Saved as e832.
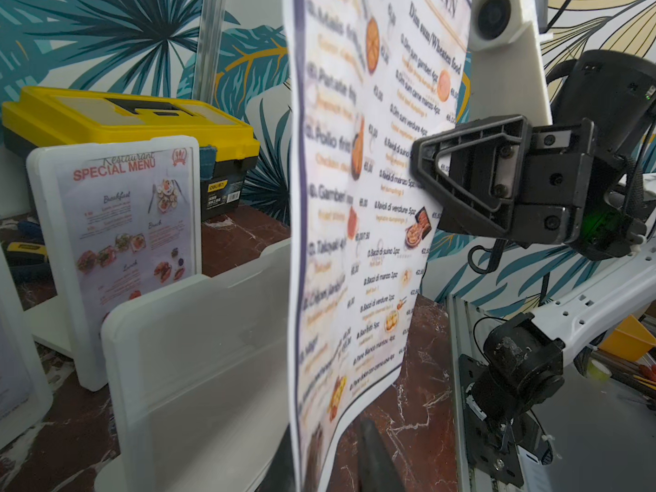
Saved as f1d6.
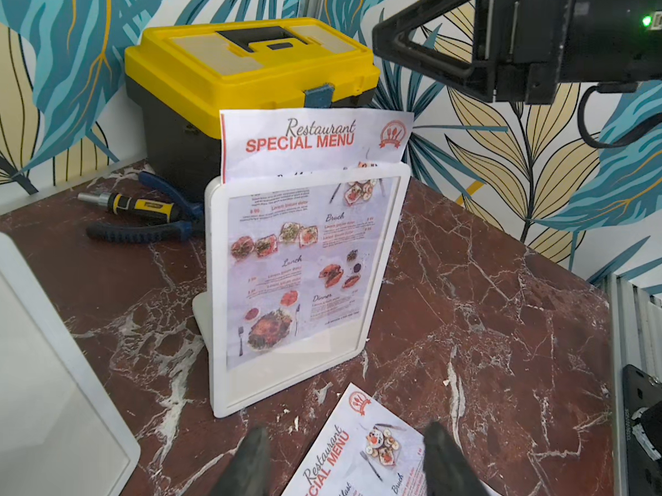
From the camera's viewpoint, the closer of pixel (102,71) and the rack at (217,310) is the rack at (217,310).
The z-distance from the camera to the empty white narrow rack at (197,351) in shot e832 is 18.2 centimeters.
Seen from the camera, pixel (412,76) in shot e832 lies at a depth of 13.5 centimeters.
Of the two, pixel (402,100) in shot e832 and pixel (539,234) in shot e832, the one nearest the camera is pixel (402,100) in shot e832.
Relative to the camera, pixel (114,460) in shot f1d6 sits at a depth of 29.1 centimeters.
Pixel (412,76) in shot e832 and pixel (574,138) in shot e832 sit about 11.5 centimeters from each other.
